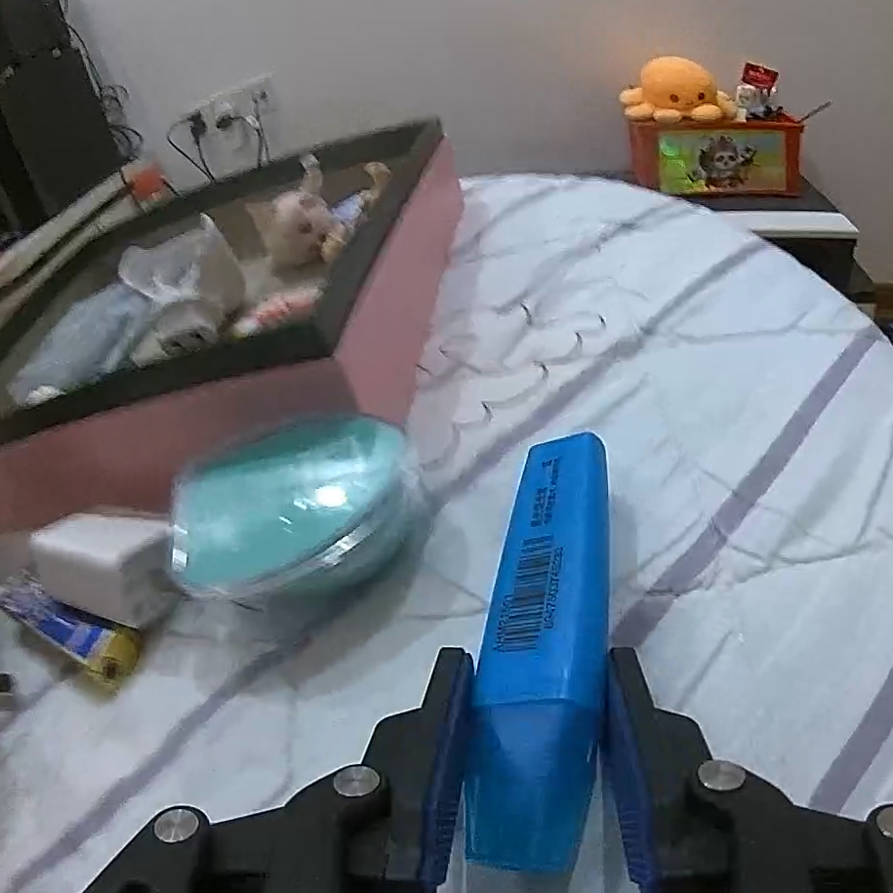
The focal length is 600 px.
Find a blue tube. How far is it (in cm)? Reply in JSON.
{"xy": [541, 678], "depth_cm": 10.1}
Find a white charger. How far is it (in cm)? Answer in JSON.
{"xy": [106, 564], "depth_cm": 13.7}
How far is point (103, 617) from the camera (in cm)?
14.5
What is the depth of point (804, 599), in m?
0.130
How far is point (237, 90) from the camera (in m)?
0.959
